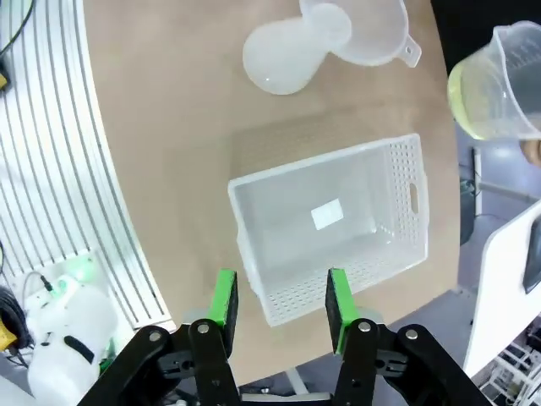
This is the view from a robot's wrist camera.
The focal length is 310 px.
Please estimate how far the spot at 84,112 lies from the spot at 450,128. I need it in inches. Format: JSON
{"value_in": 27.0}
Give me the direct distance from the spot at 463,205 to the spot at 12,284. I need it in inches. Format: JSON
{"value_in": 62.5}
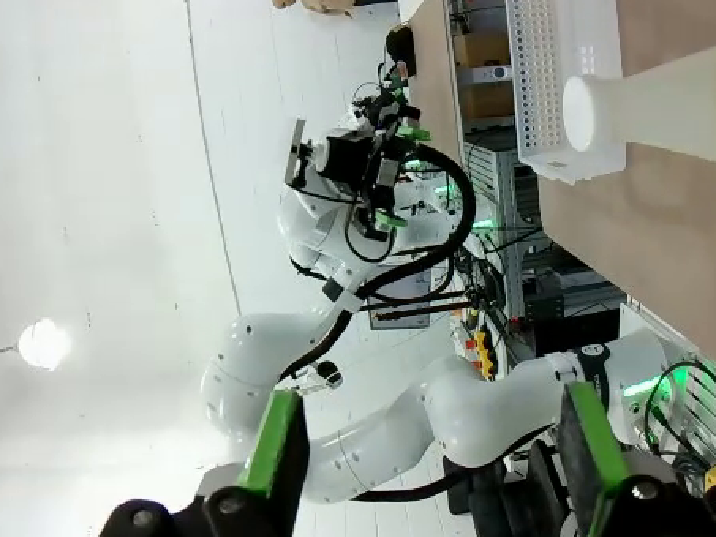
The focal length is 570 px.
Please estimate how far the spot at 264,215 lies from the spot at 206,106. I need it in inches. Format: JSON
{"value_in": 37.1}
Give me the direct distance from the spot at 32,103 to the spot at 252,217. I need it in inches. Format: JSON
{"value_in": 78.9}
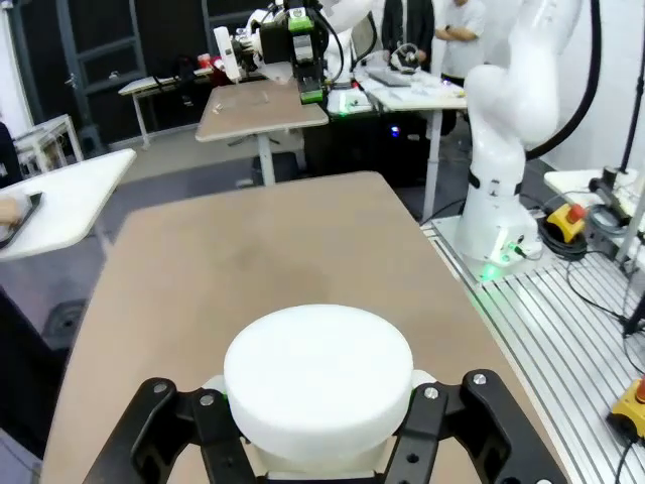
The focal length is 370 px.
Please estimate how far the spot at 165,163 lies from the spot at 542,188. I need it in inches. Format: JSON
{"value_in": 126.0}
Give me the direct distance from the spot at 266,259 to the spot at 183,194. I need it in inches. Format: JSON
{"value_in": 88.8}
